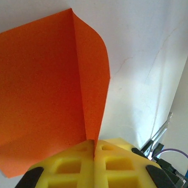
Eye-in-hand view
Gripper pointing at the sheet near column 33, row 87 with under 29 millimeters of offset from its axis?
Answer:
no
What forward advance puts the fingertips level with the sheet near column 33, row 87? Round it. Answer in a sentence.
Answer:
Measured along the approach axis, the fingertips are short of the sheet near column 33, row 87 by 4 centimeters.
